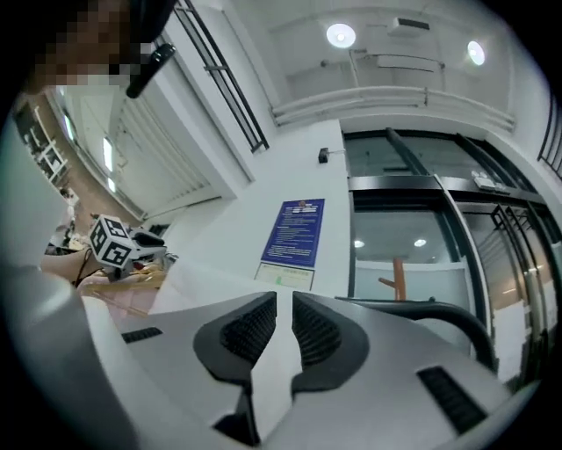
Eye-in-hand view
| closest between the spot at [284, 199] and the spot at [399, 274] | the spot at [399, 274] |
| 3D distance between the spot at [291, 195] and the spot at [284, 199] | 6.2 centimeters |
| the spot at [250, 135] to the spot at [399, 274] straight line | 225.4 centimeters |
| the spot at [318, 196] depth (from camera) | 85.2 centimeters |
